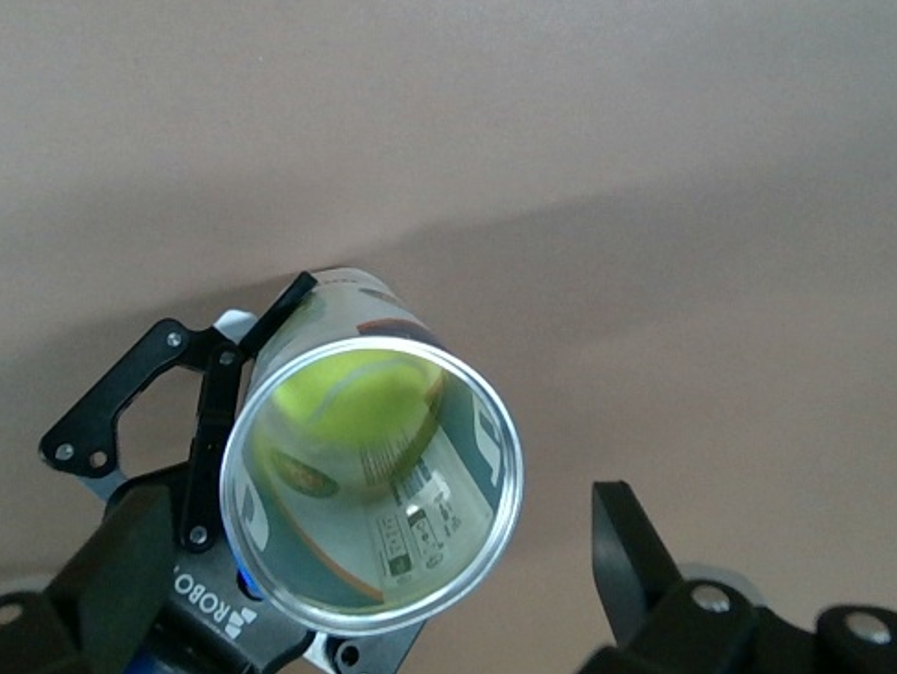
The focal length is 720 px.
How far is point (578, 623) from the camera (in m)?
0.439
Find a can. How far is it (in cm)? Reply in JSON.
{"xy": [375, 462], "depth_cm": 25.9}
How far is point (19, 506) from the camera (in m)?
0.382
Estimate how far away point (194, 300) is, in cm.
37.0
